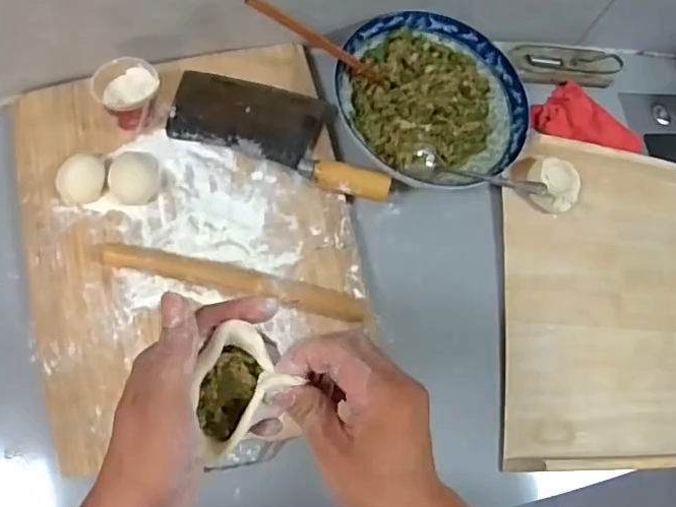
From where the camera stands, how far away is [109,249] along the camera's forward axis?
2.045 feet

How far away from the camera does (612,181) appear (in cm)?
77.4

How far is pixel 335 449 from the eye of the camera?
13.60 inches

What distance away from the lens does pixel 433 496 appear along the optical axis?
1.155 ft

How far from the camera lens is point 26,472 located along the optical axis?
584 mm

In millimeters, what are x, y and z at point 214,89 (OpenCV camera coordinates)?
(-138, -193, 699)

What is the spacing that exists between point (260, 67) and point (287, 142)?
0.110m

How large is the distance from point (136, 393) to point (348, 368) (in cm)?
11.8

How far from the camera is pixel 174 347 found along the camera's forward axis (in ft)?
1.043

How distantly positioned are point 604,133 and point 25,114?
0.741m

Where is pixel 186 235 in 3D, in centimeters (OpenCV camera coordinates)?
(-16.3, -2.1, 66.1)

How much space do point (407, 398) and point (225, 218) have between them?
0.385 metres

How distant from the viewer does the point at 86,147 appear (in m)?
0.669

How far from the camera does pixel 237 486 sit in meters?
0.617

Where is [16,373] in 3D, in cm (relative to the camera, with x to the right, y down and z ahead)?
(-35.2, 12.6, 61.3)

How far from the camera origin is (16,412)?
600 mm

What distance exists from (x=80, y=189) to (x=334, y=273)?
0.956 feet

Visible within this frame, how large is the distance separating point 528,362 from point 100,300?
19.10 inches
